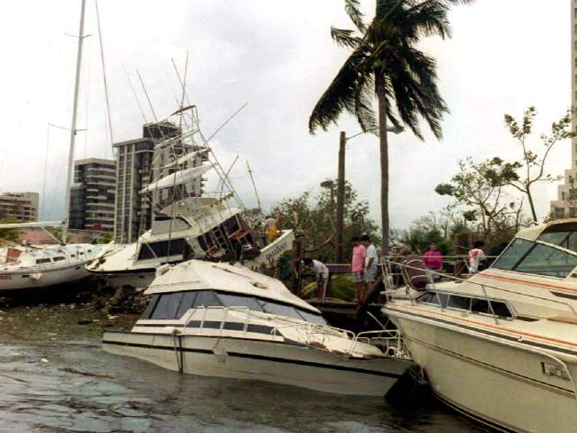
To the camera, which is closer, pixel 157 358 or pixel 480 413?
pixel 480 413

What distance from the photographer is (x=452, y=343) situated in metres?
8.84

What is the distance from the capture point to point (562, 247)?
874 cm

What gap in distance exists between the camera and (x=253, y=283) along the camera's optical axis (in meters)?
13.4

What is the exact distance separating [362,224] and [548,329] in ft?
97.8

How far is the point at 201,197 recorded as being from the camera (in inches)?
1075

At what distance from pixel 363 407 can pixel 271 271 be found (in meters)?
15.3

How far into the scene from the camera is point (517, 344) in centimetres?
733

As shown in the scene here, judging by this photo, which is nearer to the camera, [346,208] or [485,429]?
[485,429]

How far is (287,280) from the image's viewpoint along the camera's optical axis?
23.0 metres

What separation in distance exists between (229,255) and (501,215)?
14660 millimetres

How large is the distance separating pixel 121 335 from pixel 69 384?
2752 mm

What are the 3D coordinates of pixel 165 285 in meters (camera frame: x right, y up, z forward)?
(-2.82, -1.57, 13.52)

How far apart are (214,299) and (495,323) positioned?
5.70m

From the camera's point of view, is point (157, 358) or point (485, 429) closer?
point (485, 429)

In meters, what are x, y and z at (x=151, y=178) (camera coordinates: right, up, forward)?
(-6.61, 1.81, 28.35)

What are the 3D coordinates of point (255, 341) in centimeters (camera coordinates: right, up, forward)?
(-57, -217, 1033)

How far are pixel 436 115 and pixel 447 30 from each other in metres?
2.86

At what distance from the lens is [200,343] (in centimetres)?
1123

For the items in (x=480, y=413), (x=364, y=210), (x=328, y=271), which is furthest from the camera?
(x=364, y=210)

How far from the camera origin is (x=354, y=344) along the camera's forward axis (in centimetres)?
1046

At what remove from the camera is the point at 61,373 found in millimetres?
11852

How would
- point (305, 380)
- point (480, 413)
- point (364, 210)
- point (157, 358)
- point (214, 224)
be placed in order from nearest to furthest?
point (480, 413) < point (305, 380) < point (157, 358) < point (214, 224) < point (364, 210)
